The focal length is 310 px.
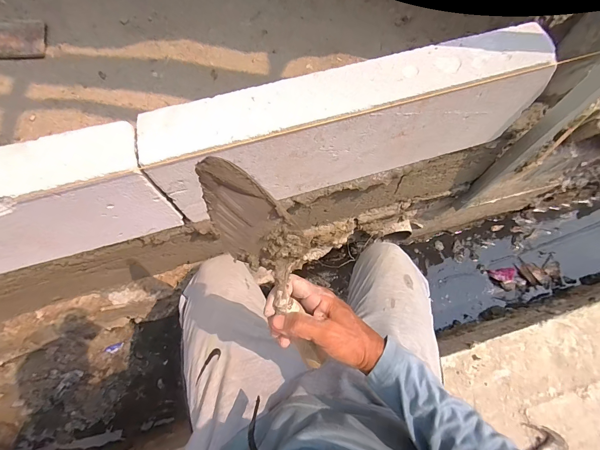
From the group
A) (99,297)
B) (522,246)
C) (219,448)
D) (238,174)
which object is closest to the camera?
(238,174)

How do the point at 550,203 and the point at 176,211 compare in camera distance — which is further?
the point at 550,203

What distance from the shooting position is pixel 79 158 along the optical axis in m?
0.365

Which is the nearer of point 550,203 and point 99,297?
point 99,297

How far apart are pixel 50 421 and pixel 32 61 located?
44.37 inches

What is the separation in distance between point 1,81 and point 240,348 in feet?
2.571

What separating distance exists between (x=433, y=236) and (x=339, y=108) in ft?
3.384

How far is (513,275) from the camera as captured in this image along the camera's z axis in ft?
3.921

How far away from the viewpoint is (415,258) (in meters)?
1.242

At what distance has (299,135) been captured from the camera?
402 mm

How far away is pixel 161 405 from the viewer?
106.2 centimetres

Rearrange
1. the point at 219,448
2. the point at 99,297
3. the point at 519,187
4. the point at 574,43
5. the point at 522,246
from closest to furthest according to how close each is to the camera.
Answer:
the point at 219,448 → the point at 574,43 → the point at 99,297 → the point at 519,187 → the point at 522,246

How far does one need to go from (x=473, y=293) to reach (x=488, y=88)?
964 mm

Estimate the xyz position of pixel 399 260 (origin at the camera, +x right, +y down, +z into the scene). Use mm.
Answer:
(213, 77, 665)

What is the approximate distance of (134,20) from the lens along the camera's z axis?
0.749m

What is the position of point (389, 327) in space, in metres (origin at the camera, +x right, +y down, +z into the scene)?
(0.152, 0.175, 0.529)

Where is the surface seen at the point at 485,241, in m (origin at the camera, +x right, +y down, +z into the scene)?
(0.767, 0.067, 1.287)

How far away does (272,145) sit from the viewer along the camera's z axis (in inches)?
15.97

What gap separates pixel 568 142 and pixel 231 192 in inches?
39.24

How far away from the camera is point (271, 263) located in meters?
0.341

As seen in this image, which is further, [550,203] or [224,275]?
[550,203]

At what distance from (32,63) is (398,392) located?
963 mm

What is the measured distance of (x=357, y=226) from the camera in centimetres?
79.1
